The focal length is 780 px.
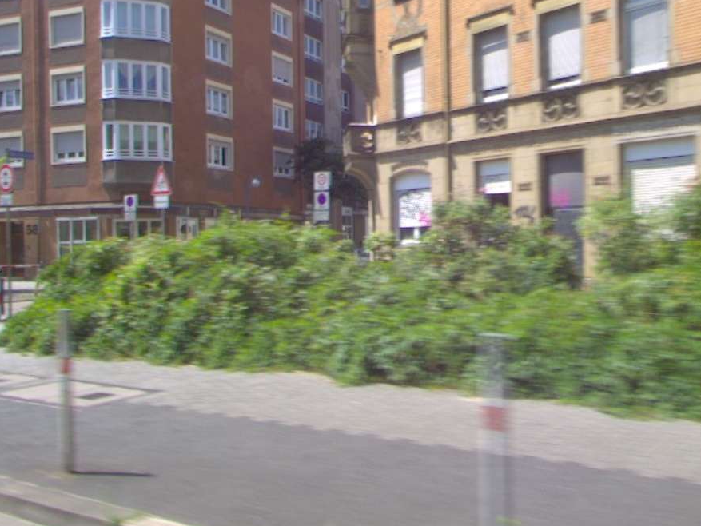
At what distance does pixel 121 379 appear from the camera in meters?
9.00

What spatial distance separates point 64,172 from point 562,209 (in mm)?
28181

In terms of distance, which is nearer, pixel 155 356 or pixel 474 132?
pixel 155 356

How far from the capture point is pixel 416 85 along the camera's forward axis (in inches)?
888

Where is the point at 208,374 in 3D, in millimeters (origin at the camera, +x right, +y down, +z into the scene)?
(-1558, 1194, 9066)

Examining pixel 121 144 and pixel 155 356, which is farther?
pixel 121 144

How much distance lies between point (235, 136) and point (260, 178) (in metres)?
3.08

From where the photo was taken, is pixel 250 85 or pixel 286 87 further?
pixel 286 87

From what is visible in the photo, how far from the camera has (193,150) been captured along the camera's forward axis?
4033 cm

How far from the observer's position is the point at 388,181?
23.4 metres

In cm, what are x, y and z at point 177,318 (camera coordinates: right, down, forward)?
(-212, 66, 1012)

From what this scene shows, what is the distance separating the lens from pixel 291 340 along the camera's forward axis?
366 inches

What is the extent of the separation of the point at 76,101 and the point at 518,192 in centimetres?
2671

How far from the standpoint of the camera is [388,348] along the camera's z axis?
8286mm

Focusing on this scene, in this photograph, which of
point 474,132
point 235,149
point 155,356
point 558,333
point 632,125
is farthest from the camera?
point 235,149

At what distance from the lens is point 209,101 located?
136 ft

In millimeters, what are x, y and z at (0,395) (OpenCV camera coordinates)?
(-3445, 1260, 8320)

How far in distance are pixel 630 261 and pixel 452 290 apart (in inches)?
90.2

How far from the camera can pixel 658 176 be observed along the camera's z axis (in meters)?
16.4

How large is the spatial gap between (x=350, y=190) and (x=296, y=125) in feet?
23.0

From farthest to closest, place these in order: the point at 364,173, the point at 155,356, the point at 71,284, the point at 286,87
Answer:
the point at 286,87 → the point at 364,173 → the point at 71,284 → the point at 155,356

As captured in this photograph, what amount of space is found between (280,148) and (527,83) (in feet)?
96.5

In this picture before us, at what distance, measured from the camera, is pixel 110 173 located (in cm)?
3730
